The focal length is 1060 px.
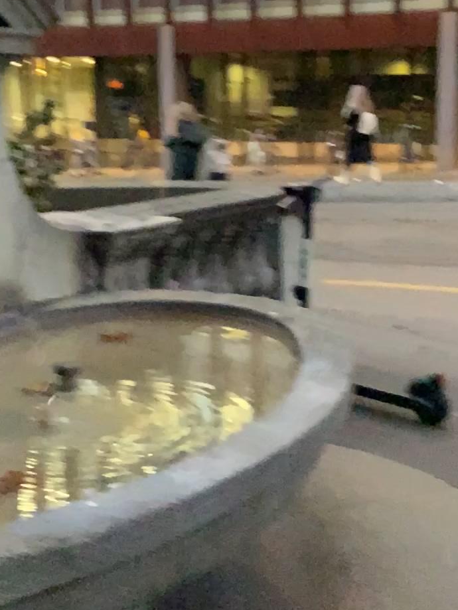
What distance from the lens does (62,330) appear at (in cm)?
416

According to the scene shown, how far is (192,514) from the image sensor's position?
2.32 m

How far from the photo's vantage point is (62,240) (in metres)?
4.19

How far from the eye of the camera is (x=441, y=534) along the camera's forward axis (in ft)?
12.6

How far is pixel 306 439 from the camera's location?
2617 mm

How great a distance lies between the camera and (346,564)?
359 cm
